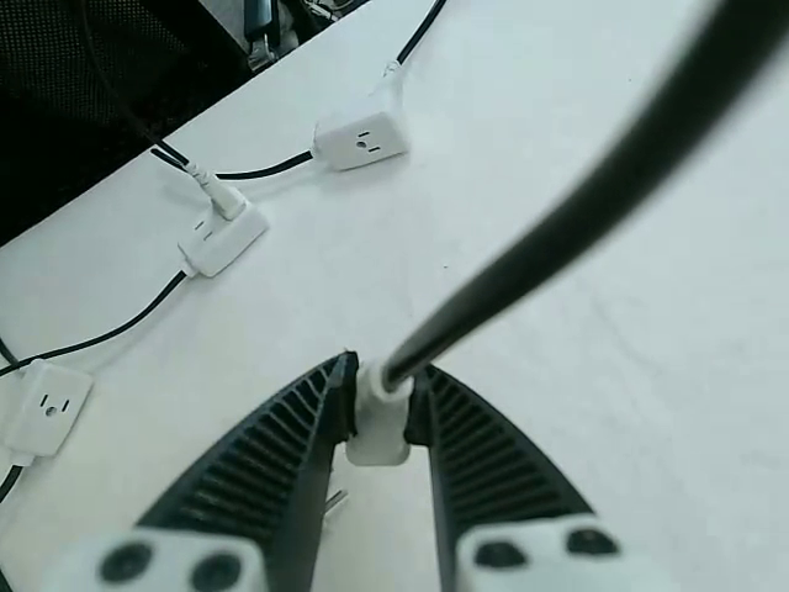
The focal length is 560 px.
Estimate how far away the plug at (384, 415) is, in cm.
12.7
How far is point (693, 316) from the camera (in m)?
0.211
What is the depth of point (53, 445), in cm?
30.1
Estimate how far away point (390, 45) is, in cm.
33.1
